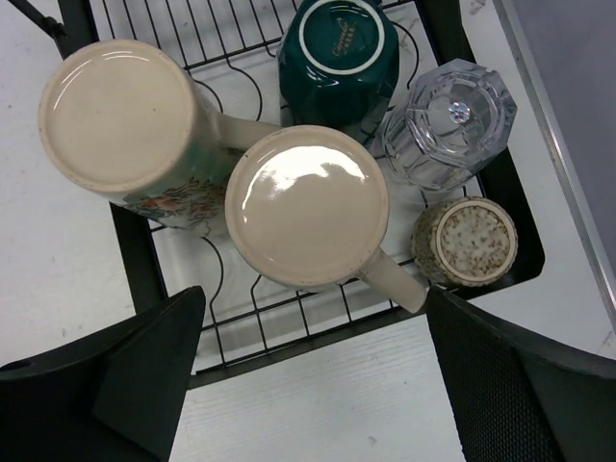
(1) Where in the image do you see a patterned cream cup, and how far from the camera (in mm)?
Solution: (117, 115), 175 mm
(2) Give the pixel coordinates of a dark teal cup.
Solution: (338, 48)
